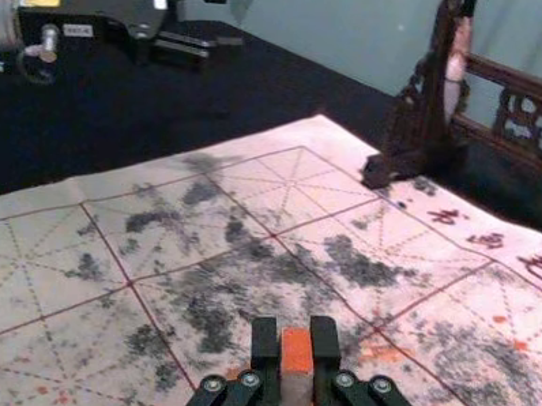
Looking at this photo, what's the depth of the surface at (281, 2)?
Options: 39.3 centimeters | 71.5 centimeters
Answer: 71.5 centimeters
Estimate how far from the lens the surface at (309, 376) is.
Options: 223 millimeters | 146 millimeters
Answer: 146 millimeters
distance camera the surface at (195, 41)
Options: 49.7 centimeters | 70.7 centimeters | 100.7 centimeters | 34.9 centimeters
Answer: 34.9 centimeters
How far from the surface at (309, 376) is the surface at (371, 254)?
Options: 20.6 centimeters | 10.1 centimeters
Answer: 20.6 centimeters
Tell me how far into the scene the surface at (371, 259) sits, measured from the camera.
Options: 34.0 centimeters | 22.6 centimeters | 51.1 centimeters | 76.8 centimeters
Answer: 34.0 centimeters
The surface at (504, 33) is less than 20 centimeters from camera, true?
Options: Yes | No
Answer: No
